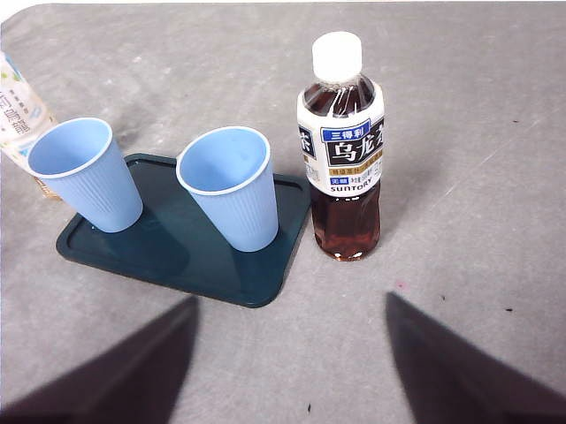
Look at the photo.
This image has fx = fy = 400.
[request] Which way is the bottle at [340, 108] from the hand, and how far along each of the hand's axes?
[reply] It's 0.032 m to the right, 0.041 m up and 0.156 m forward.
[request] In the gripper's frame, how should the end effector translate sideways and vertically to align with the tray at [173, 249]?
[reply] In the gripper's own frame, pointing the fingers straight at the tray at [173, 249] calls for a shift of 0.123 m to the left and 0.119 m down.
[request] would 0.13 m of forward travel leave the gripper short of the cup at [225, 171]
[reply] yes
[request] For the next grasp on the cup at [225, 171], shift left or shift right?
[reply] The answer is left.
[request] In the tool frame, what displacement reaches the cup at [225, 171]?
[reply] The fingertips will meet the cup at [225, 171] after a gripper-frame move of 0.064 m to the left, 0.033 m down and 0.272 m forward.
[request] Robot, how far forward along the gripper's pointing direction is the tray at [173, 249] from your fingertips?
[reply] That'd be 0.274 m.
